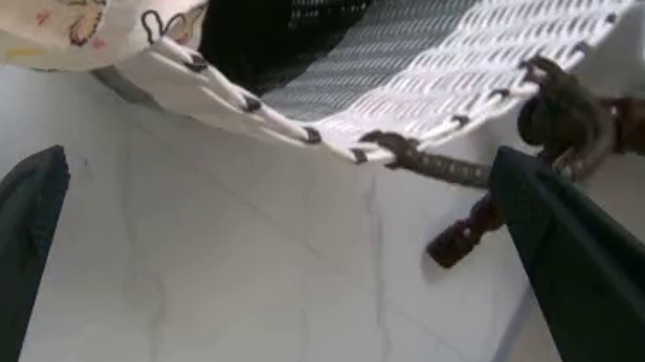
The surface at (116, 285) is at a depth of 69 cm.
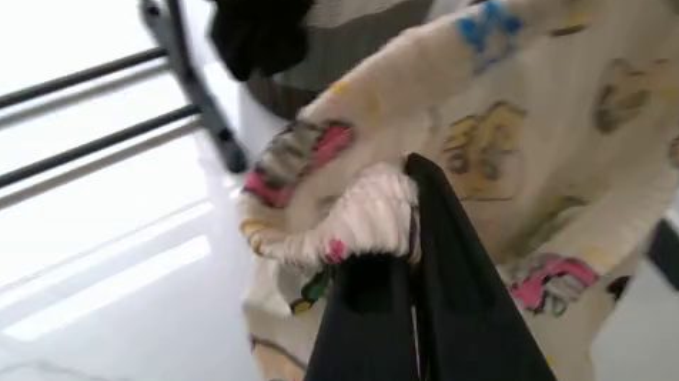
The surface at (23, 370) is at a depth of 61 cm.
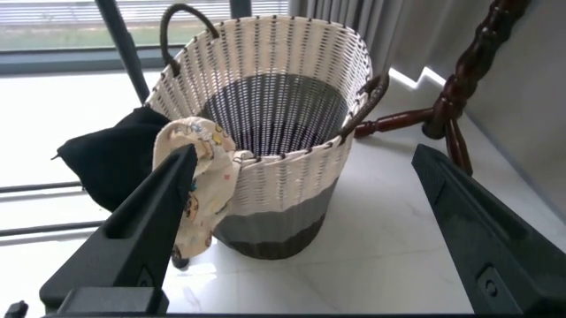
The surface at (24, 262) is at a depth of 71 cm.
